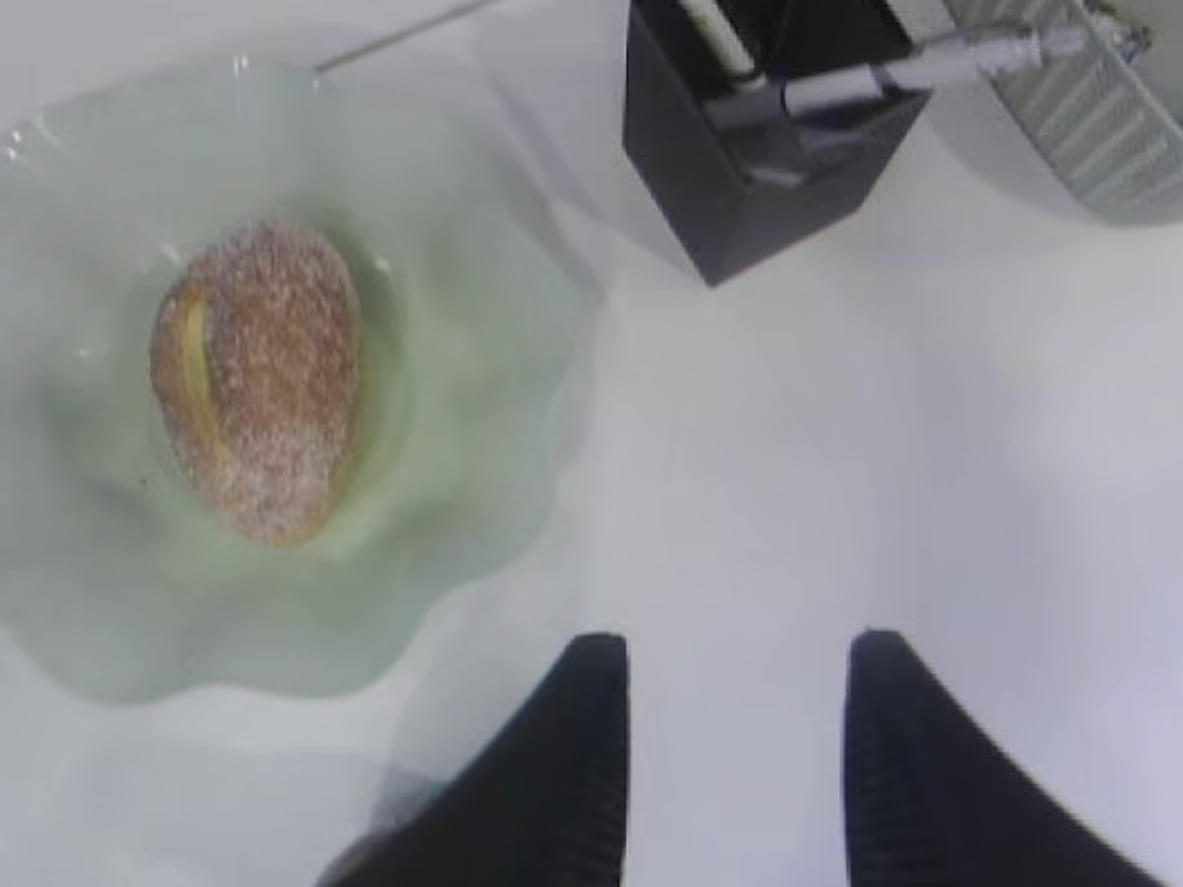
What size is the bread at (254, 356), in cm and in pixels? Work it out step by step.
Actual span ~ 10.4 cm
Opposite edges: (254, 225), (254, 537)
Span in pixels = 537 - 225 = 312 px
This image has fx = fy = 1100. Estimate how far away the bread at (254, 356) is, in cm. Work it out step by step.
Depth = focal length * actual span / span in pixels = 1100 * 10.4 / 312 = 36.7 cm
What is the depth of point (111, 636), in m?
0.354
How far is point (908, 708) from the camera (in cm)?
9.8
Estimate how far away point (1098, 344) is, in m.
0.449
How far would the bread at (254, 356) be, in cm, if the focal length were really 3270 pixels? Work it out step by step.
Depth = focal length * actual span / span in pixels = 3270 * 10.4 / 312 = 109.0 cm
